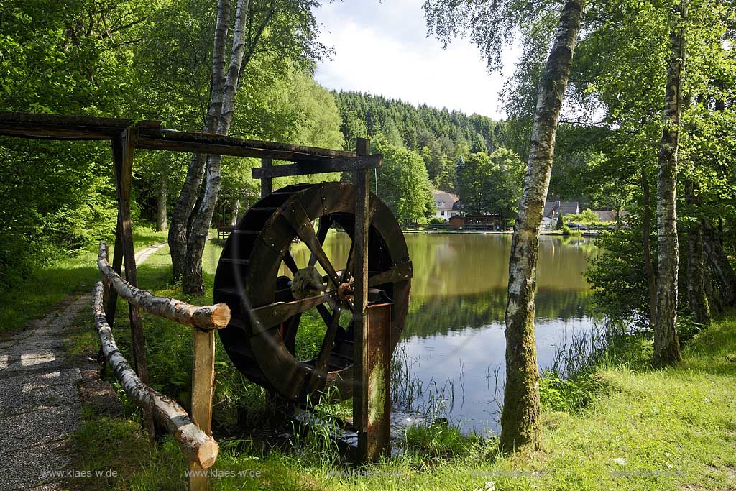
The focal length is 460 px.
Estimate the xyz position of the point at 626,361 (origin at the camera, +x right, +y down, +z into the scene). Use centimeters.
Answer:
(384, 172, 687)

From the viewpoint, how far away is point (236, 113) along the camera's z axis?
1289 centimetres

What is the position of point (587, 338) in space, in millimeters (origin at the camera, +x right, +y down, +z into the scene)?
(4444, 1891, 9359)

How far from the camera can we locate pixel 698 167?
7.46 meters

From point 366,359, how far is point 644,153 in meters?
6.54

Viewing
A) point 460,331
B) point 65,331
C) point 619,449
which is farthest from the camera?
point 460,331

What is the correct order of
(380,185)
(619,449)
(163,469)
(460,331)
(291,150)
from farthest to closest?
1. (380,185)
2. (460,331)
3. (291,150)
4. (619,449)
5. (163,469)

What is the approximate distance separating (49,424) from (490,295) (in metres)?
12.5

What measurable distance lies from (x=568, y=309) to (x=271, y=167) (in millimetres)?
9596

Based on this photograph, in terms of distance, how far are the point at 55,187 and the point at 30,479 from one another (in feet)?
17.9

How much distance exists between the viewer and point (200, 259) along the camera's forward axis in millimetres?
8344

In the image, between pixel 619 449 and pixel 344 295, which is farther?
pixel 344 295

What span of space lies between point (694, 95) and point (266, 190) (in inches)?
251

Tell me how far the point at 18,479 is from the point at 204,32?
1077cm

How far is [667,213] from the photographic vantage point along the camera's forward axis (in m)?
6.16

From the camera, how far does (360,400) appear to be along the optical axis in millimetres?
4223

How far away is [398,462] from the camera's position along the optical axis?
13.5 feet

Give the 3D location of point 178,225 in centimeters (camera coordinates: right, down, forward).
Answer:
(-376, -40, 917)

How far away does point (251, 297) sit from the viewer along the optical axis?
4.63m

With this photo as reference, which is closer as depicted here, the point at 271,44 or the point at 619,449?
the point at 619,449

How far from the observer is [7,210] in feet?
21.5

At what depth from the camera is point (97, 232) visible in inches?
511

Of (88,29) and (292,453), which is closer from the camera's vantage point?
(292,453)
